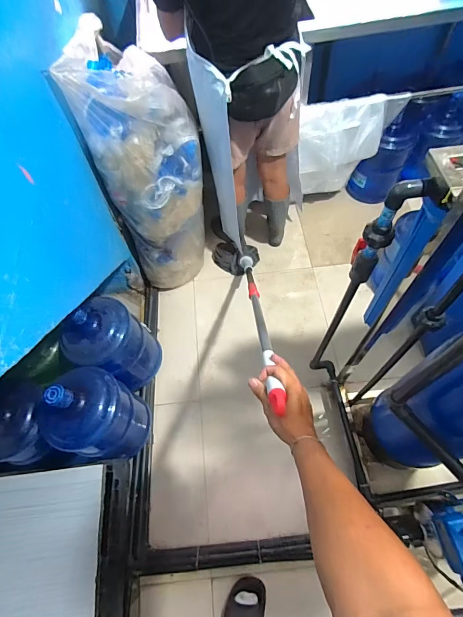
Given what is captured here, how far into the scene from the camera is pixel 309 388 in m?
1.44

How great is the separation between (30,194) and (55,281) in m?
0.20

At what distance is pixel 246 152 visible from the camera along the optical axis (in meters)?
1.25

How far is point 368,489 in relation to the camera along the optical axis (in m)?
1.14

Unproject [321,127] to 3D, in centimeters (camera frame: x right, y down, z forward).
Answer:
(37.1, -74.8, 144.7)

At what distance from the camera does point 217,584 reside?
1131mm

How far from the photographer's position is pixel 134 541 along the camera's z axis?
117.4cm

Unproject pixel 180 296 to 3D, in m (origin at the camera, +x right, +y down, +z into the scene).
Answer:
(-0.245, -0.057, 1.691)

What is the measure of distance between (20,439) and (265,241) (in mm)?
1367

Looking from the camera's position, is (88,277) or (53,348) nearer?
(88,277)

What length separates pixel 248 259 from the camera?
1648 mm

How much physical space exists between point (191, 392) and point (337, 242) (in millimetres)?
1061

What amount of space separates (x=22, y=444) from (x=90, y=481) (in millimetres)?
460

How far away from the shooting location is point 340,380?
131.0 centimetres

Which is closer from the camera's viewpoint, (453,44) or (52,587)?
(52,587)

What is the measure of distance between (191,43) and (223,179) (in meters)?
0.43

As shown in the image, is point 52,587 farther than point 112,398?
Yes

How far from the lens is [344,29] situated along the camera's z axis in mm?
1239

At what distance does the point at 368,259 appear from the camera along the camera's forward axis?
779 millimetres

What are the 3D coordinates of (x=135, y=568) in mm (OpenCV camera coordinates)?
(-315, 848, 1142)

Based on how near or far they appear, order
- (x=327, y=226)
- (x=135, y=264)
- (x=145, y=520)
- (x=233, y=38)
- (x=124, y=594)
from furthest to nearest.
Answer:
(x=327, y=226), (x=135, y=264), (x=145, y=520), (x=124, y=594), (x=233, y=38)

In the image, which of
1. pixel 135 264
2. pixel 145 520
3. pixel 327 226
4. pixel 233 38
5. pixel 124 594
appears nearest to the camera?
pixel 233 38

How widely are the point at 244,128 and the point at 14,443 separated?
1.21 m
